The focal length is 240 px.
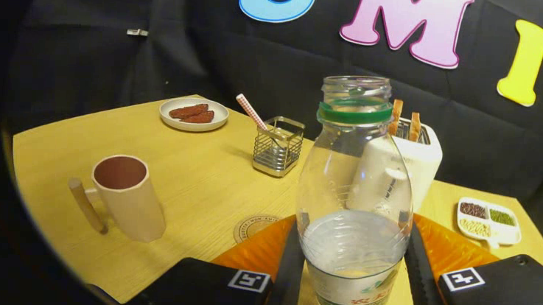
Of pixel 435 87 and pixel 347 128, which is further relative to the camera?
pixel 435 87

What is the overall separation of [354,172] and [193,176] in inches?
15.32

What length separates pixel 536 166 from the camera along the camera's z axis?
41.5 cm

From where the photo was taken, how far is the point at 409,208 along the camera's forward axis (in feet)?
0.312

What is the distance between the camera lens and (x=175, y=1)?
85.1cm

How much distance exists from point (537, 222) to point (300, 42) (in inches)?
42.96

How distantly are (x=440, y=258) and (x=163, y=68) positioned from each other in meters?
1.204

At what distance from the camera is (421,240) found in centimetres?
9.5

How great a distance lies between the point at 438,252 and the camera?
0.082m

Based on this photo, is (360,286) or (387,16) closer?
(360,286)

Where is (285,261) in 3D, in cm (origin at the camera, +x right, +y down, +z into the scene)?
(0.2, 5.7, 10.0)

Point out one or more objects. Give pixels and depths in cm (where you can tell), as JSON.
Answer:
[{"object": "tabletop", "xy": [202, 188], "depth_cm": 39.9}, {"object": "cup", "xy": [127, 197]}, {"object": "wire basket", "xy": [278, 146]}, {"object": "white toaster", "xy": [410, 160]}, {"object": "coaster", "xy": [254, 225], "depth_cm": 31.7}, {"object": "plate", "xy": [194, 127], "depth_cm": 60.3}]

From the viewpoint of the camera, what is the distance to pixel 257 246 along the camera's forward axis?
0.115 m

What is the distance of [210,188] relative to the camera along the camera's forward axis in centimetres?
40.1

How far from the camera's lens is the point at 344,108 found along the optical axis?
0.087m

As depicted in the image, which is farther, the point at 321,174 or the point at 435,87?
the point at 435,87

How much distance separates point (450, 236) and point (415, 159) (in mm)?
219

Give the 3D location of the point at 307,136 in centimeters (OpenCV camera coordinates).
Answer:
(11.1, -5.6, 73.8)
